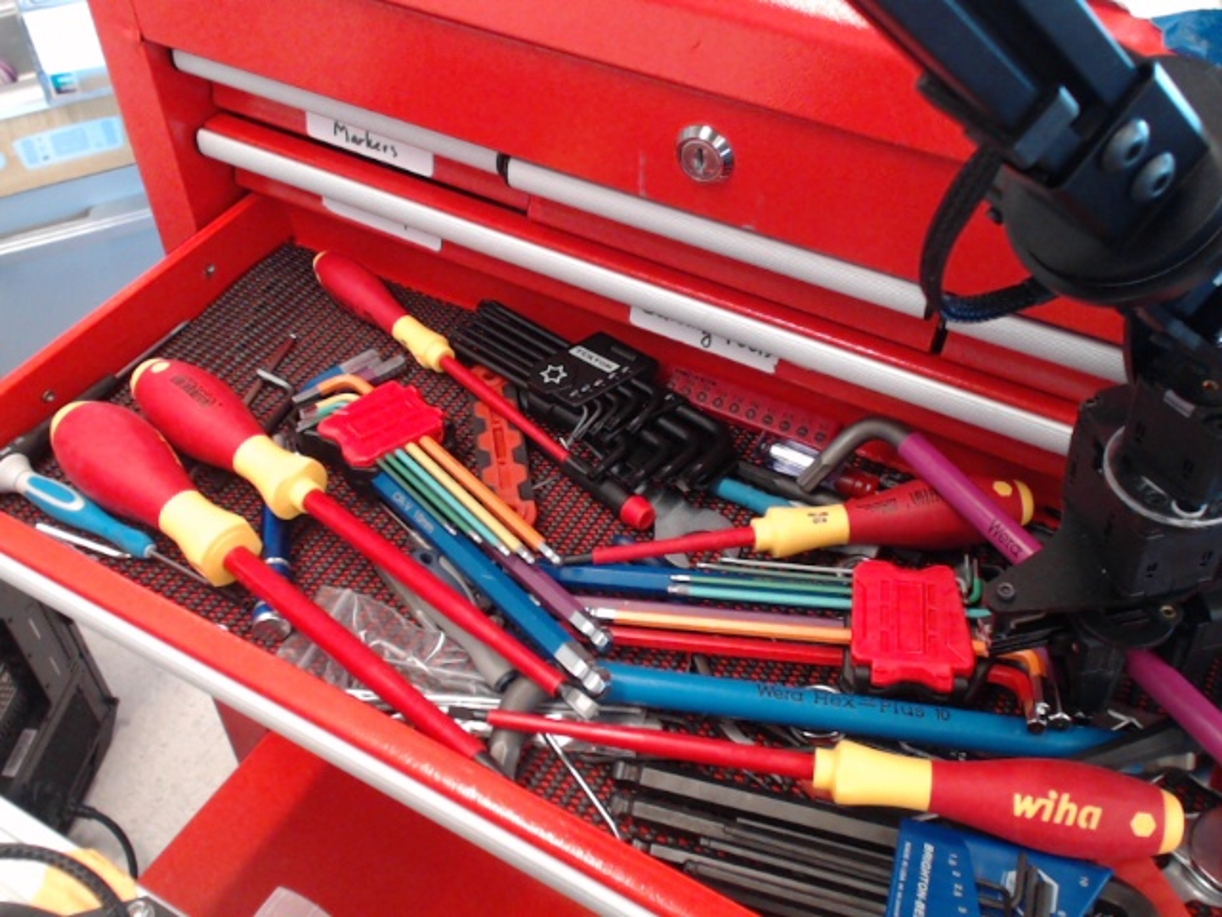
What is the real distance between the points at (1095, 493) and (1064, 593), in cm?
3.1
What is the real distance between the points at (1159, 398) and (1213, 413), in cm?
1.4
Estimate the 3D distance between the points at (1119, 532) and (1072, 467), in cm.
3.0
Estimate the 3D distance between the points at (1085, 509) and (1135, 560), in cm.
3.0
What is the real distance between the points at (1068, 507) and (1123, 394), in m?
0.045
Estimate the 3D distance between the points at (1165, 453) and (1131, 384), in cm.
2.2
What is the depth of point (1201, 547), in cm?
33.2
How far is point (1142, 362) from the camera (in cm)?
31.1
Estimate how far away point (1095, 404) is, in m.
0.348
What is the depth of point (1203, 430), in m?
0.292
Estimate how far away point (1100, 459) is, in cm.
34.1
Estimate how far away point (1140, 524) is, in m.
0.325
